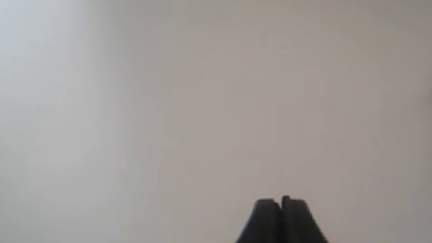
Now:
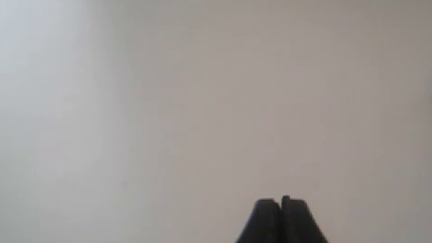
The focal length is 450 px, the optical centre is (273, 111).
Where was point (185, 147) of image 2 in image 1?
[185, 143]
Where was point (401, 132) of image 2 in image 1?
[401, 130]
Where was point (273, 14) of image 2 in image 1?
[273, 10]
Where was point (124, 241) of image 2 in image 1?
[123, 237]
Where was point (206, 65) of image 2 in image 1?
[206, 61]
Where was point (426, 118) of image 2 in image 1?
[425, 116]
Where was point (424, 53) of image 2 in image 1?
[424, 51]
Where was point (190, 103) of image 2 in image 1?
[189, 99]
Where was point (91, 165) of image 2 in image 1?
[90, 160]
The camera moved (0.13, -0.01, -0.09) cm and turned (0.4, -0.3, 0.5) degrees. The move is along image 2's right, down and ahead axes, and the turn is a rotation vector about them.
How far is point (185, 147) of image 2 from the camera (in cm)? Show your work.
Match in image 1: (185, 143)
Lens distortion: small
With the camera's turn undone = (185, 143) rotated by (-0.4, 0.3, -0.5) degrees = (188, 147)
Disparity in x = 188 - 185 = 3 px, too small to triangulate
Depth ≈ 31.2 cm
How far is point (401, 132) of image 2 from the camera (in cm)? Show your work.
Match in image 1: (401, 130)
Lens distortion: small
With the camera's turn undone = (401, 130) rotated by (-0.4, 0.3, -0.5) degrees = (404, 132)
Disparity in x = 404 - 401 = 3 px, too small to triangulate
Depth ≈ 34.4 cm
